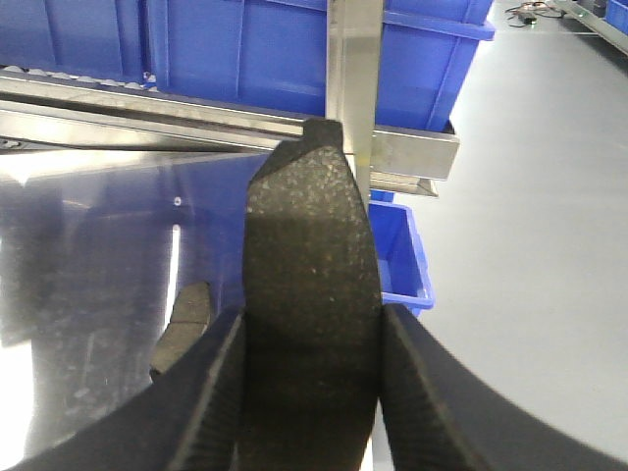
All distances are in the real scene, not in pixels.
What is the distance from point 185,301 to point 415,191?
457 millimetres

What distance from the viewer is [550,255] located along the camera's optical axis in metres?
1.71

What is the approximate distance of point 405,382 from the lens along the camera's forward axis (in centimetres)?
9.3

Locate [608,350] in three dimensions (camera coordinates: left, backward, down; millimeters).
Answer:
(-842, -1386, 369)

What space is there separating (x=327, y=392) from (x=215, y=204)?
1.504 feet

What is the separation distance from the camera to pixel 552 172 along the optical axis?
2.14 m

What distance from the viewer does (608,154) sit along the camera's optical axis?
88.75 inches

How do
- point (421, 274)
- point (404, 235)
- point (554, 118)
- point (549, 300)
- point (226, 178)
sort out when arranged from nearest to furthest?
1. point (226, 178)
2. point (421, 274)
3. point (404, 235)
4. point (549, 300)
5. point (554, 118)

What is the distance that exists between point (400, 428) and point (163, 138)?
2.062ft

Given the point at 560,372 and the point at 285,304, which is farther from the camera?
the point at 560,372

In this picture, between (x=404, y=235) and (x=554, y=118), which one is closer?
(x=404, y=235)

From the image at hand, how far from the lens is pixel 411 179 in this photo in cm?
76.8

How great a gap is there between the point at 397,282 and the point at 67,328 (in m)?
0.95

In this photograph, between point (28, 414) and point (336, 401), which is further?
point (28, 414)

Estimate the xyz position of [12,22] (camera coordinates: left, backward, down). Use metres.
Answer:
(0.435, -0.703, -0.289)

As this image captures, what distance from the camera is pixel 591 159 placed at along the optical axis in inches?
87.55

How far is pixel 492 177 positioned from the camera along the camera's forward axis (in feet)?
6.93

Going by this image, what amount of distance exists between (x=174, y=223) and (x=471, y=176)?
181.1 centimetres

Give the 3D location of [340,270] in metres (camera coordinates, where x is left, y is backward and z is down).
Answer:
(-0.007, -0.115, 0.012)

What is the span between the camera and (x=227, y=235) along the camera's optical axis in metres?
0.51

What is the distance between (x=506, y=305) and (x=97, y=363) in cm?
139.5

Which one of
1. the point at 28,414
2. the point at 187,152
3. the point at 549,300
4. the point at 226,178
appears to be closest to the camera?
the point at 28,414

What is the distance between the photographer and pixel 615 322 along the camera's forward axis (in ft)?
4.82
